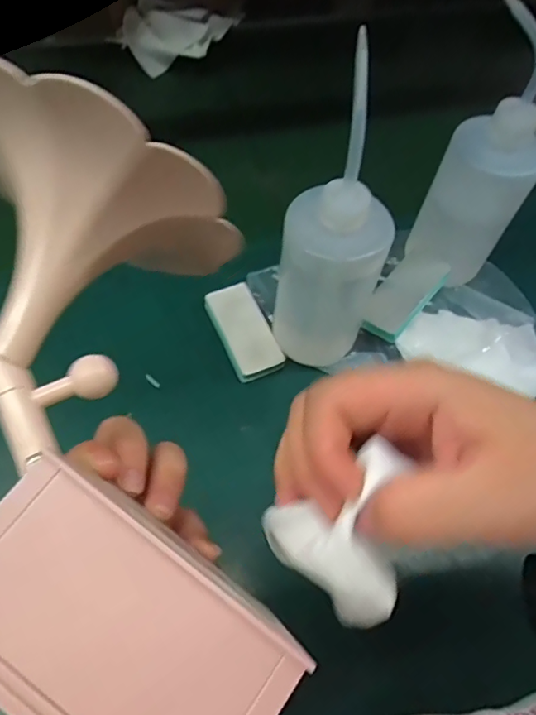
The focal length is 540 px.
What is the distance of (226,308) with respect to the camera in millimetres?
476

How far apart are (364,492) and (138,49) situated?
0.686 m

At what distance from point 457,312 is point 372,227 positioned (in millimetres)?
188

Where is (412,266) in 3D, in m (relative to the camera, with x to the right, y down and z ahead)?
(0.129, -0.081, 0.483)

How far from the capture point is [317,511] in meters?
0.221

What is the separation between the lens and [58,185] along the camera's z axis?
21.5 centimetres

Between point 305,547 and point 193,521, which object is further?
point 193,521

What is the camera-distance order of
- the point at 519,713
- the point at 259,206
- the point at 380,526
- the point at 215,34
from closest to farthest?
the point at 380,526 → the point at 519,713 → the point at 259,206 → the point at 215,34

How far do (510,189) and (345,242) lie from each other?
0.163 m

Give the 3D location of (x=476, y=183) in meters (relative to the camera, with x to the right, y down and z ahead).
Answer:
(0.173, -0.144, 0.449)

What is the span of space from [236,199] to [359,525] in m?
0.492

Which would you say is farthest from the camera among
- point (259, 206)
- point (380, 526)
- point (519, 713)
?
point (259, 206)

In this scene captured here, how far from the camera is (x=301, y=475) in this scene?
225mm

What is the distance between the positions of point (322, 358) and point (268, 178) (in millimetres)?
260

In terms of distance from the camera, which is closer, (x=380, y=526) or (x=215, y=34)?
(x=380, y=526)

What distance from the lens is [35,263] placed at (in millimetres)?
218

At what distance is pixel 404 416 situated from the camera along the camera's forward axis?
20.4 centimetres

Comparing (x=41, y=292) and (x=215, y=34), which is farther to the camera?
(x=215, y=34)

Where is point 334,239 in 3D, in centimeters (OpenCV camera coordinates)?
(4.5, -8.0, 36.8)

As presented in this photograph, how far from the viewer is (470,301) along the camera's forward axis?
500mm

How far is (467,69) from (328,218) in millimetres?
544

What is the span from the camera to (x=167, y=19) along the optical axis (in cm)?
70.1

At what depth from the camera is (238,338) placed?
1.529 ft
